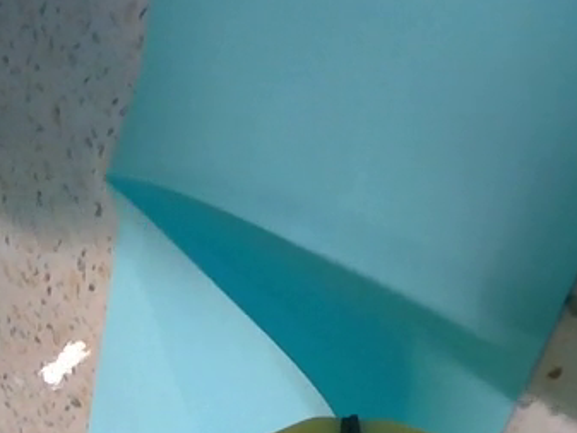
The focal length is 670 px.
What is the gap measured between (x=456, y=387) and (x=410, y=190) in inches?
1.33

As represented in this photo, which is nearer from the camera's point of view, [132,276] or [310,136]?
[310,136]

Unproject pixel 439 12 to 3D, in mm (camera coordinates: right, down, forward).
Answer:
(22, -30, 98)

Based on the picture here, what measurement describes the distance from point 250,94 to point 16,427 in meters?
0.145

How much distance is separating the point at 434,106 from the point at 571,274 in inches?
1.27

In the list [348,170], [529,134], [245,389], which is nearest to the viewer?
[529,134]

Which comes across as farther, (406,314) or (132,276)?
(132,276)

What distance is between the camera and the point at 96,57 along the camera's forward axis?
0.149m

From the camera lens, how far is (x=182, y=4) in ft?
0.427

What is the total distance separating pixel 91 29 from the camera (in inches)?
5.85

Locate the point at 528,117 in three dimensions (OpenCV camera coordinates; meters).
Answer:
(0.034, -0.014, 0.093)

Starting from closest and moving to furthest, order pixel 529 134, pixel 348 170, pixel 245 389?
1. pixel 529 134
2. pixel 348 170
3. pixel 245 389

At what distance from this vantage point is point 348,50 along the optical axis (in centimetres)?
10.9

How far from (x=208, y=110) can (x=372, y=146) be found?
0.038 m

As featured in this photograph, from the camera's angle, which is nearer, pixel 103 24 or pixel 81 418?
pixel 103 24

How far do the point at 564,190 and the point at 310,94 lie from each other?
1.81 inches

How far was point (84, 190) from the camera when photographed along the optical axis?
0.163m

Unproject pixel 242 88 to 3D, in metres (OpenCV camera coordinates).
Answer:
(-0.008, -0.024, 0.125)

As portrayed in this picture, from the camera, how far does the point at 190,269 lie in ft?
0.476

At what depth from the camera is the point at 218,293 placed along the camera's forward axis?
0.464 feet

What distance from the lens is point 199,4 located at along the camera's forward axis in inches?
5.01

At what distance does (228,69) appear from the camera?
0.126 m

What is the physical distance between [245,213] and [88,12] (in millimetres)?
59
